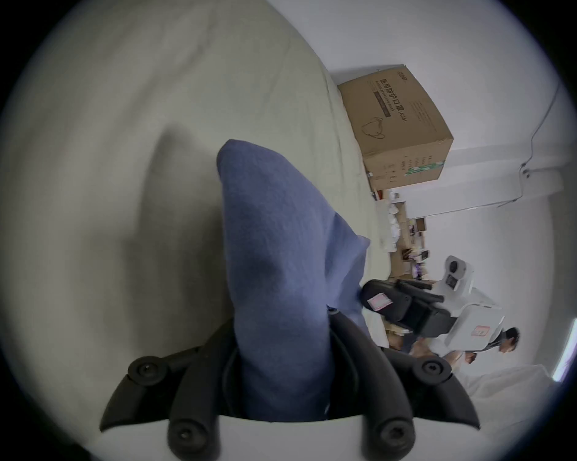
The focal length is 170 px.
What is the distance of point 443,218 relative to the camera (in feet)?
8.330

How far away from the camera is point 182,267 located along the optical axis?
73mm

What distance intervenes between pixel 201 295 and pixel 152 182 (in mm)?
61

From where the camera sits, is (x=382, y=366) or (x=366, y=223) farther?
(x=366, y=223)

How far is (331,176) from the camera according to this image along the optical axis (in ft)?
0.901

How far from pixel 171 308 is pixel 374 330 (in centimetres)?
49.7

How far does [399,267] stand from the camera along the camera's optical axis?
1453 mm

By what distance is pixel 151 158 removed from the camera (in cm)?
6.3

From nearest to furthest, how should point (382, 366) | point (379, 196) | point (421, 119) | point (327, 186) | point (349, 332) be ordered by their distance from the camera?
point (382, 366), point (349, 332), point (327, 186), point (421, 119), point (379, 196)

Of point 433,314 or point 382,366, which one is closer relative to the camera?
point 382,366

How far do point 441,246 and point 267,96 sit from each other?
387.5 centimetres

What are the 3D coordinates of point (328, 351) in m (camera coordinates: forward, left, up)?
(0.063, -0.017, -0.053)

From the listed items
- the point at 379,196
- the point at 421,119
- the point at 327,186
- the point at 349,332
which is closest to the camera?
the point at 349,332

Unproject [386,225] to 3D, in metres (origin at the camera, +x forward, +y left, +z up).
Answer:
(0.814, -0.505, 0.027)

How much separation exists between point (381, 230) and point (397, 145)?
0.435 meters

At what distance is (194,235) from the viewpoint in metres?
0.081

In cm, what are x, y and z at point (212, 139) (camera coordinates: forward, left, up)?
(9.5, 4.9, 5.8)

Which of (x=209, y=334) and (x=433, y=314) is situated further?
(x=433, y=314)

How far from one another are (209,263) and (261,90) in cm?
17.9

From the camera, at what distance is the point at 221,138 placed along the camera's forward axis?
10.2 centimetres

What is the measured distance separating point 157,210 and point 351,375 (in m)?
0.106

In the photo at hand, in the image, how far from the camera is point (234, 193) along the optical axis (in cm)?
7.1

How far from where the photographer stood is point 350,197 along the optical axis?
0.362 meters
